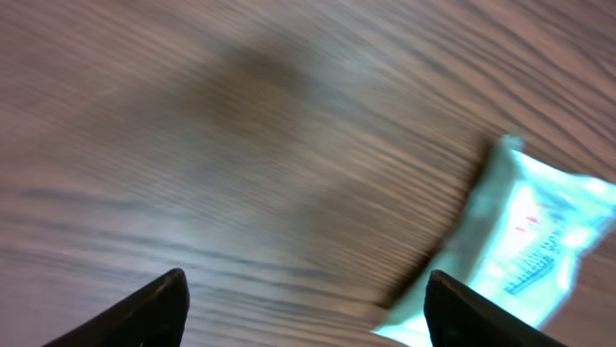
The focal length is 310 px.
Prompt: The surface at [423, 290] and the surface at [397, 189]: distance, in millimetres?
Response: about 68 millimetres

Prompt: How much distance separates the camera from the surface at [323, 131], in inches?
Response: about 6.2 inches

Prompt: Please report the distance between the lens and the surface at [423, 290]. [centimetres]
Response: about 18.8 centimetres

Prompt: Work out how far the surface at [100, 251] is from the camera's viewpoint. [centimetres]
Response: about 16.5 centimetres

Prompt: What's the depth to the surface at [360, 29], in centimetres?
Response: about 14.7 centimetres

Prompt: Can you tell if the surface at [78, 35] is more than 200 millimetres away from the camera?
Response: no

